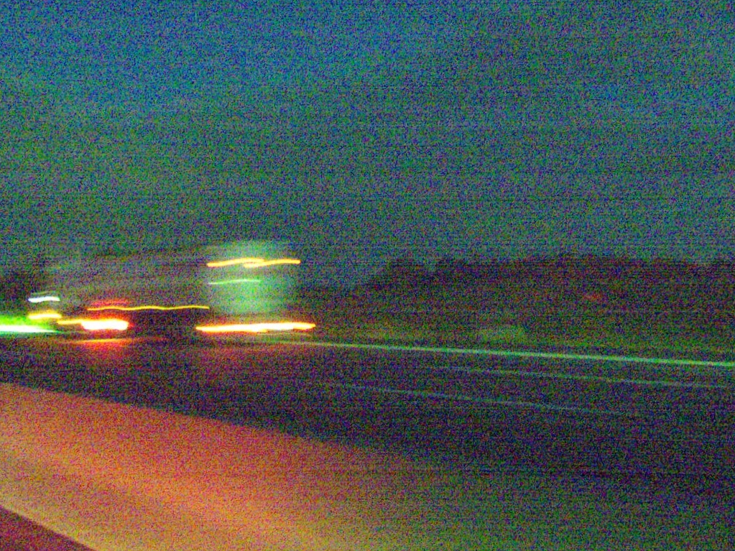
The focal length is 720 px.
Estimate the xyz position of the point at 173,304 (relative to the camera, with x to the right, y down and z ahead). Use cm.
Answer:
(-675, 98, 2525)

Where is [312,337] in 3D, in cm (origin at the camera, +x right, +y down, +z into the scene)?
(-174, 192, 2300)

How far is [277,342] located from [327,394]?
13.9 meters

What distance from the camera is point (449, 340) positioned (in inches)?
973

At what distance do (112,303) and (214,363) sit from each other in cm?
1222

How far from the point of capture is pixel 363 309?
116 ft

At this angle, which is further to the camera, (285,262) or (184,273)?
(184,273)

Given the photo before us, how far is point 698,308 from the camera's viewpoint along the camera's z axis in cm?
2508

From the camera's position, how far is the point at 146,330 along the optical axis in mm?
26443

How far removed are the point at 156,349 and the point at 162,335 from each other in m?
1.98

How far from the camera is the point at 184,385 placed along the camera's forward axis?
1362cm

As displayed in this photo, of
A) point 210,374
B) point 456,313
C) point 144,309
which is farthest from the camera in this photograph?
point 456,313

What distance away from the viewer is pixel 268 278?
2213cm

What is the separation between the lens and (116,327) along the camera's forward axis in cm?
2801

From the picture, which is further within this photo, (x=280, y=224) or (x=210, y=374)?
(x=280, y=224)

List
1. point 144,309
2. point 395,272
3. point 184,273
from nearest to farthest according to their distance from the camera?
1. point 184,273
2. point 144,309
3. point 395,272

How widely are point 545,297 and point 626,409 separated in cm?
2218

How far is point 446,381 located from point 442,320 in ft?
59.2

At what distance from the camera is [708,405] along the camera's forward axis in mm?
9711

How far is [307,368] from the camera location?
53.5 ft

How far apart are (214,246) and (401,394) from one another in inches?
556

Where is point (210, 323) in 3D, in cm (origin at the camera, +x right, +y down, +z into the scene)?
(-513, 153, 2360)

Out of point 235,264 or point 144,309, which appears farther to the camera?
point 144,309
